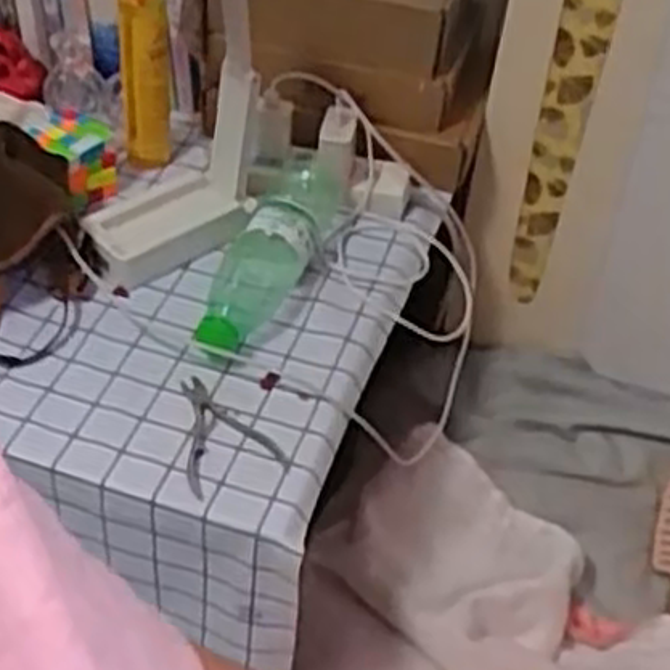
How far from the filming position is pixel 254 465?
2.731ft

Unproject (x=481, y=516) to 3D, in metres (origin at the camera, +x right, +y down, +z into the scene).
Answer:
(0.129, 0.161, 1.055)

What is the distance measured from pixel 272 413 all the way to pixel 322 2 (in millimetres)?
387

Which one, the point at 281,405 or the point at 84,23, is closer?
the point at 281,405

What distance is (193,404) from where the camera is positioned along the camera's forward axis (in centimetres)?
86.7

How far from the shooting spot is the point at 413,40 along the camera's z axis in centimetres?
102.1

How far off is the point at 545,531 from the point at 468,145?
35.3 centimetres

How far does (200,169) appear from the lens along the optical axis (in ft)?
3.38

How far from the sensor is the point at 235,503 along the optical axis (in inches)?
31.73

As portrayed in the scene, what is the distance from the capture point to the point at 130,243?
0.95 metres

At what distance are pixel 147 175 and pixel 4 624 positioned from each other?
0.83m

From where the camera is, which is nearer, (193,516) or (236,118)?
(193,516)

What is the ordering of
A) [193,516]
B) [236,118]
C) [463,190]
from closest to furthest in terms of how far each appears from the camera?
[193,516]
[236,118]
[463,190]

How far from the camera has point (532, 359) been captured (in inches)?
47.30

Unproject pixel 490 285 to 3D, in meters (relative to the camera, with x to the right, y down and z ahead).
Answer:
(0.157, -0.051, 1.187)

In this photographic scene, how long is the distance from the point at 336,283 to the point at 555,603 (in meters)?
0.33

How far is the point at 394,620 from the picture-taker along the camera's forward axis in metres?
0.99

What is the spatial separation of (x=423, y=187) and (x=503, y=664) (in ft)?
1.34

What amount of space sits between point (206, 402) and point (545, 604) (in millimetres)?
352

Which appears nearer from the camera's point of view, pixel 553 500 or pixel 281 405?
pixel 281 405

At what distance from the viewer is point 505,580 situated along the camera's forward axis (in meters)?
1.00

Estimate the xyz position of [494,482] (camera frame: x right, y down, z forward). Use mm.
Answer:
(148, 137, 1106)

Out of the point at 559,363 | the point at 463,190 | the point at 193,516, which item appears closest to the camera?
the point at 193,516
